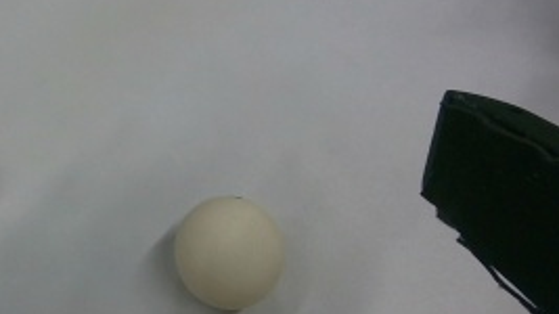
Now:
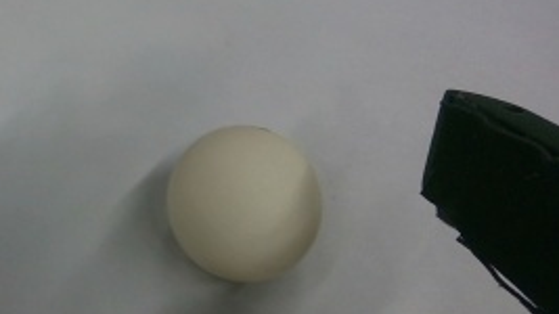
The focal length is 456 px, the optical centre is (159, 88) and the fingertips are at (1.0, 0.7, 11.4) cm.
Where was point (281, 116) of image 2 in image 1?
[260, 185]
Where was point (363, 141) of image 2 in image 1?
[327, 200]
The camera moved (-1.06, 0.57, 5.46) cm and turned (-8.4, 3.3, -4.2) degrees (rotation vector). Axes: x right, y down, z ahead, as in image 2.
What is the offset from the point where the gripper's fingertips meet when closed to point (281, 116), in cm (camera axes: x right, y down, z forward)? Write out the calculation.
Same point in image 1: (260, 185)
Lens distortion: small
With the camera's turn undone = (260, 185) rotated by (8.4, -3.3, 4.2) degrees = (226, 122)
Disparity in x = 226 - 281 = -55 px
Pixels from centre = 226 - 159 = 67 px
Depth = (focal length * move right - pixels from centre * move ahead) / disparity = (456 * (-1.06) - 67 * 5.46) / (-55) = (-483.36 - 365.82) / (-55) = -849.18 / (-55) = 15.4 cm
Right of the camera = (x - centre x) * depth / focal length = (281 - 159) * 15.4 / 456 = 4.1 cm
Down from the camera = (y - centre y) * depth / focal length = (116 - 88) * 15.4 / 456 = 0.9 cm
From the fingertips = (right, down, depth) - fingertips = (4.1, 0.9, 15.4) - (1.0, 0.7, 11.4) = (3.1, 0.2, 4.0) cm
Between the fingers? no
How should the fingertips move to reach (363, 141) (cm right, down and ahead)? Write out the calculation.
Same point in image 1: (327, 200)
Lens distortion: small
With the camera's turn undone = (327, 200) rotated by (8.4, -3.3, 4.2) degrees = (288, 140)
Disparity in x = 288 - 363 = -75 px
Pixels from centre = 288 - 159 = 129 px
Depth = (focal length * move right - pixels from centre * move ahead) / disparity = (456 * (-1.06) - 129 * 5.46) / (-75) = (-483.36 - 704.34) / (-75) = -1187.7 / (-75) = 15.8 cm
Right of the camera = (x - centre x) * depth / focal length = (363 - 159) * 15.8 / 456 = 7.1 cm
Down from the camera = (y - centre y) * depth / focal length = (141 - 88) * 15.8 / 456 = 1.8 cm
From the fingertips = (right, down, depth) - fingertips = (7.1, 1.8, 15.8) - (1.0, 0.7, 11.4) = (6.1, 1.1, 4.4) cm
Between the fingers? no
